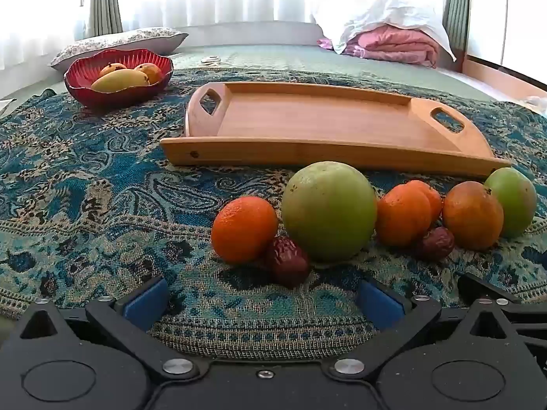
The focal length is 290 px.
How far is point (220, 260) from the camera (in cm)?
16.3
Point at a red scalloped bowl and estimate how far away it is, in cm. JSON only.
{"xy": [116, 98], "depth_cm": 41.9}
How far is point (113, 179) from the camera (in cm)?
23.0
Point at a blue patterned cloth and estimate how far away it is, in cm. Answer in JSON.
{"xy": [71, 199], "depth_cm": 20.4}
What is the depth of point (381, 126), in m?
0.343
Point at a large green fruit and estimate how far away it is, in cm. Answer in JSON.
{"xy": [328, 211], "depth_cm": 15.3}
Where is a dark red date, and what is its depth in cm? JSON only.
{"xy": [287, 260], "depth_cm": 14.7}
